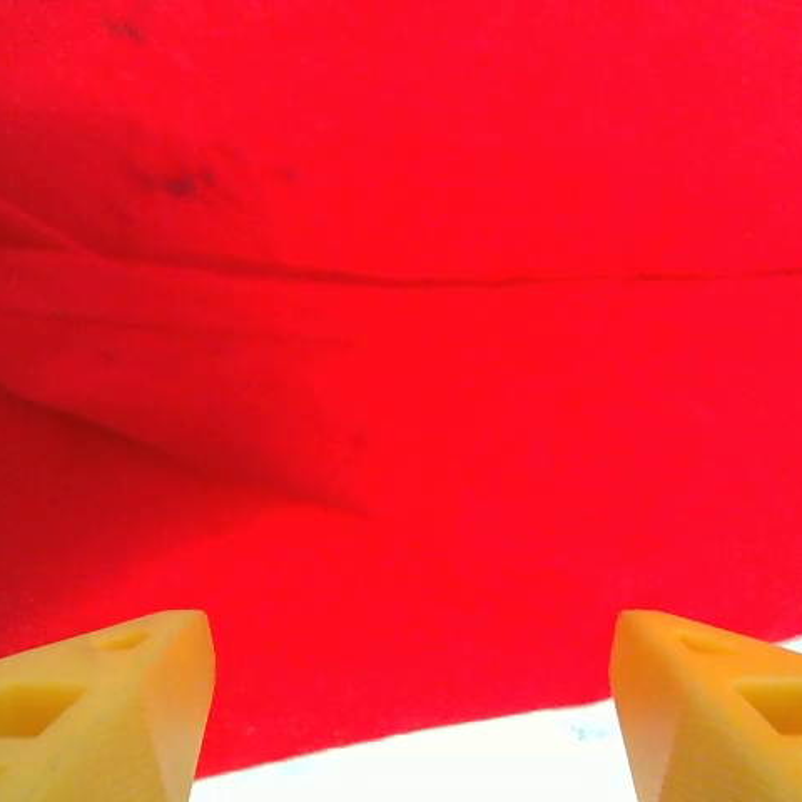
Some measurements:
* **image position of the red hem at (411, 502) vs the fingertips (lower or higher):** Higher.
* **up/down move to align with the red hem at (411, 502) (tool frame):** 2.5 centimetres down.
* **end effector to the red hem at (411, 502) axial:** 7.4 centimetres.
